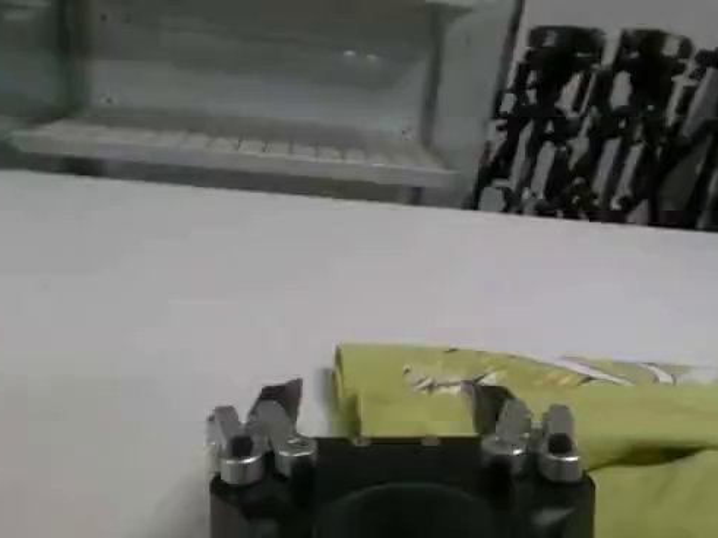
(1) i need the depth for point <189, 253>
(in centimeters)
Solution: 41.8 centimeters
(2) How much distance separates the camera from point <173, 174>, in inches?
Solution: 51.5 inches
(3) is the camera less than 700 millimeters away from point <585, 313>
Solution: yes
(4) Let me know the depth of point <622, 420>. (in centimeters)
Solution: 26.0 centimeters
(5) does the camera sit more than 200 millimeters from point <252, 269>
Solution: yes
